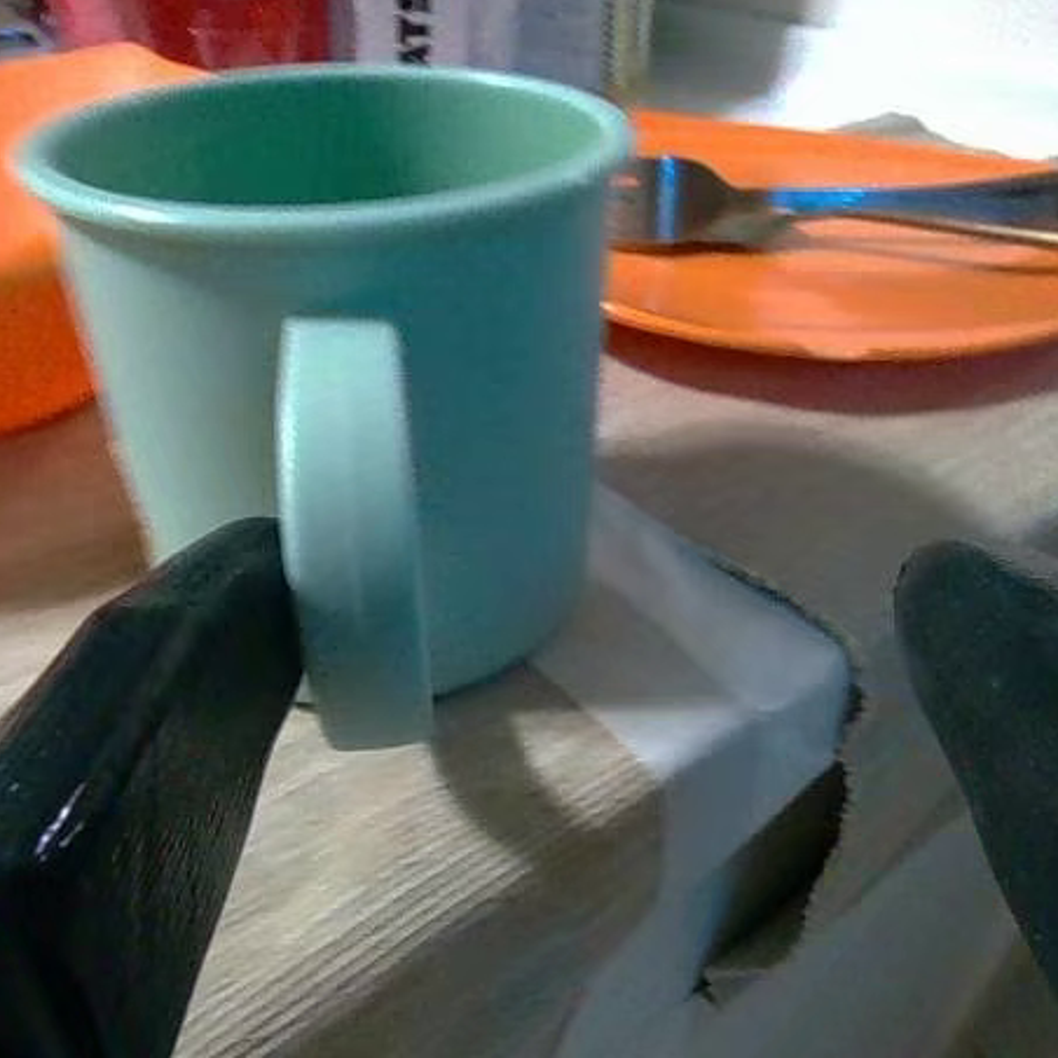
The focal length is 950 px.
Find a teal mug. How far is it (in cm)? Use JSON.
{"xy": [333, 268], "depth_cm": 9.6}
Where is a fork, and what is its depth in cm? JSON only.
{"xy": [672, 202], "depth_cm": 28.3}
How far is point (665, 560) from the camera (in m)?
0.168
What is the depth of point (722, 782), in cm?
14.2
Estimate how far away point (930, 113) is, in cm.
43.2
